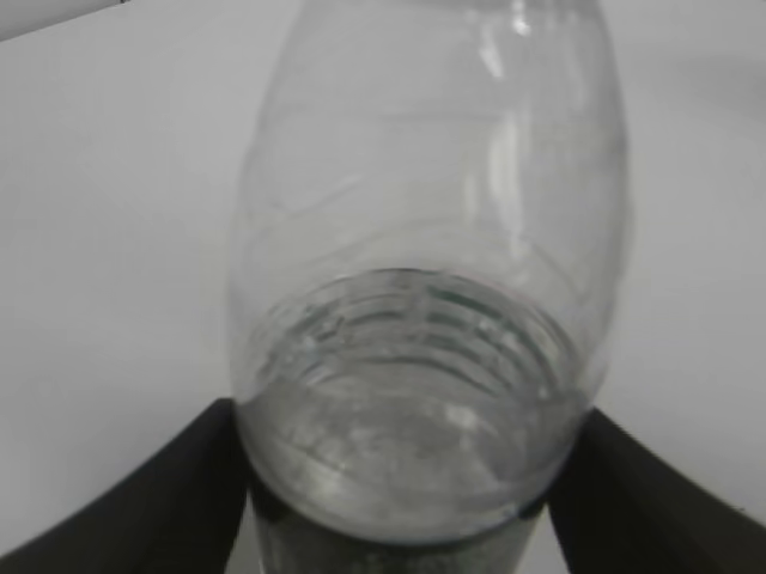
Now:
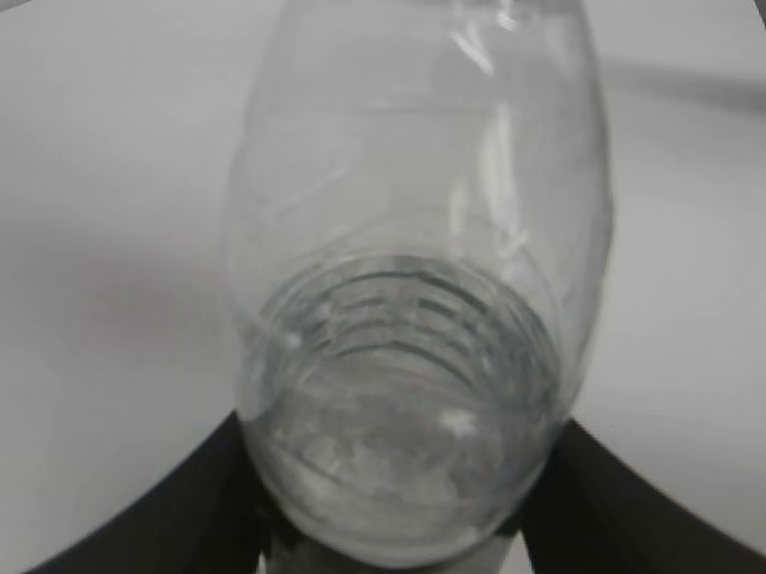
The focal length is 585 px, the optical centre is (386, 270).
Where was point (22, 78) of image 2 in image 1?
[169, 90]
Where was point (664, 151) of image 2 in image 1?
out of view
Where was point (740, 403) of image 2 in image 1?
out of view
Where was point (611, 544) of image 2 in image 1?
on the gripper
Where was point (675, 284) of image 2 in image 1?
out of view
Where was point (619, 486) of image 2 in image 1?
on the gripper
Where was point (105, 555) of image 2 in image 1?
on the gripper
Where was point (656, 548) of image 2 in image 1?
on the gripper
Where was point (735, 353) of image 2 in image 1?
out of view
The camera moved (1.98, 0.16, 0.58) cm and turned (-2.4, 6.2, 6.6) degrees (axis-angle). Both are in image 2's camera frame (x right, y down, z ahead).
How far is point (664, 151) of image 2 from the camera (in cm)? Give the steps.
Same point in image 1: out of view, so can't triangulate
Estimated depth: about 31.7 cm
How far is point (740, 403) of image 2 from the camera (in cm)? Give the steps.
Same point in image 1: out of view, so can't triangulate
Estimated depth: about 20.0 cm
